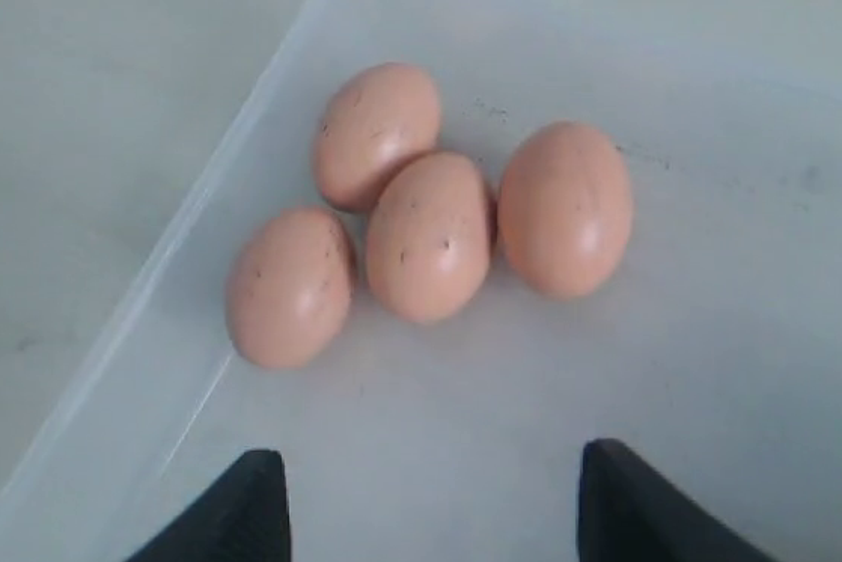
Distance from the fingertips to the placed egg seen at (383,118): 15.7 cm.
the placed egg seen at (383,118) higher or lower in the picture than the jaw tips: Higher.
